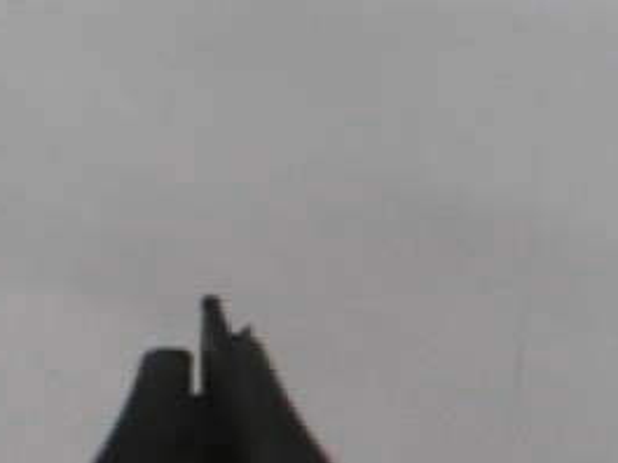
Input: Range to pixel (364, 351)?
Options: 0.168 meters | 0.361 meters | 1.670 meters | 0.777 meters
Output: 0.361 meters
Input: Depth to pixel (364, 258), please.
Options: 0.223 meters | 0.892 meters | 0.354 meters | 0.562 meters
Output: 0.354 meters
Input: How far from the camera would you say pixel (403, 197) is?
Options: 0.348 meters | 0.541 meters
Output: 0.348 meters
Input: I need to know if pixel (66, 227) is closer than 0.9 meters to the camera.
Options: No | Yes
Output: Yes
